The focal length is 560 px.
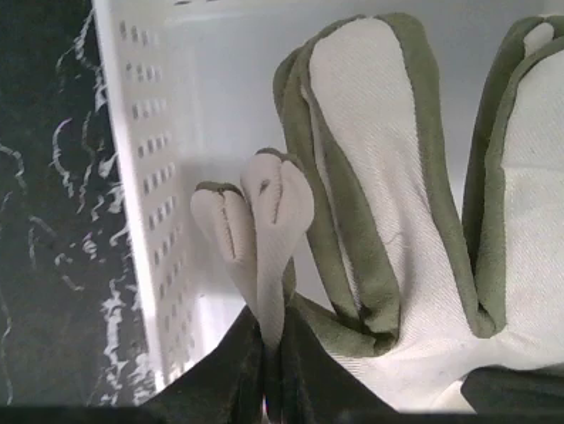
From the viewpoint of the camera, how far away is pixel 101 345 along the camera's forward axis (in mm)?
312

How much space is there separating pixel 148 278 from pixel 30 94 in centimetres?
12.9

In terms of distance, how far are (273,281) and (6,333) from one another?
236 mm

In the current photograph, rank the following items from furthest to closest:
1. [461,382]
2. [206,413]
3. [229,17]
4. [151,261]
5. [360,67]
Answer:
[229,17] > [151,261] > [461,382] > [360,67] > [206,413]

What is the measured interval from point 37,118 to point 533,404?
258 millimetres

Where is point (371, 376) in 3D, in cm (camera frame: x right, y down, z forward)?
(2.8, 5.1, 17.1)

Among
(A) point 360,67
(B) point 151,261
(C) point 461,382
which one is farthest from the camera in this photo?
(B) point 151,261

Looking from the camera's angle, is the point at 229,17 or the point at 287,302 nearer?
the point at 287,302

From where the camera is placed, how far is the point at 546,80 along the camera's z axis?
12.5 centimetres

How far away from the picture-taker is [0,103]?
284 millimetres

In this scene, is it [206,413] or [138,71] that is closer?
[206,413]

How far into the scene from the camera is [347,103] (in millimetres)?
133

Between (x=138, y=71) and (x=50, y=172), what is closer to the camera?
(x=138, y=71)

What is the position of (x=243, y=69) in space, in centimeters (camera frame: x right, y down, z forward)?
(-1.9, -7.1, 28.3)

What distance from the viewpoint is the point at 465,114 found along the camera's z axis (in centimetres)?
29.1

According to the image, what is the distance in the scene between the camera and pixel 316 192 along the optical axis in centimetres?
14.5

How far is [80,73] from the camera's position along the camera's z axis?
28.3 centimetres

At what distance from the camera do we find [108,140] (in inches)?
11.40

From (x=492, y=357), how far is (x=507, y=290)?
3.5 centimetres

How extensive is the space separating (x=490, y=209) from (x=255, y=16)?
6.91 inches

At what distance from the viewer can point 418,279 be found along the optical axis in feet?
0.506

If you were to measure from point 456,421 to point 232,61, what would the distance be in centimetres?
26.6

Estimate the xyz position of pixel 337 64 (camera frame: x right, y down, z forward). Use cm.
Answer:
(1.3, -3.3, 13.0)
